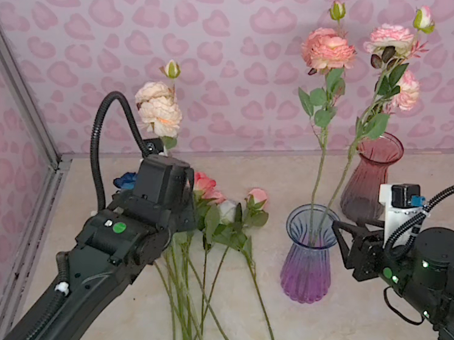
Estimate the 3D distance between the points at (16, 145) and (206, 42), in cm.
52.9
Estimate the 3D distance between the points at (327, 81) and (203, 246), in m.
0.477
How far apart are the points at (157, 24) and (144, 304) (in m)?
0.602
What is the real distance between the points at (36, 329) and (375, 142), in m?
0.775
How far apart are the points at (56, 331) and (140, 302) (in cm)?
51.7
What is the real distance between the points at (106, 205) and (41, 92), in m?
0.662
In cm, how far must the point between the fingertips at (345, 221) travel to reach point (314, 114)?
18.8
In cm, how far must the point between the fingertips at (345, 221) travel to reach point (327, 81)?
23.4
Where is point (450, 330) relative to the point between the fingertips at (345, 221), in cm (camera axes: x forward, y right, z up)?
-18.9, 8.3, -11.7
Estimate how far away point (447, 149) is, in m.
1.253
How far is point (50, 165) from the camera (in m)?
1.266
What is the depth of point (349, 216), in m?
1.080
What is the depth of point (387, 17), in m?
0.977
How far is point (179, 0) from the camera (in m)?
0.952
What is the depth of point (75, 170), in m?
1.216
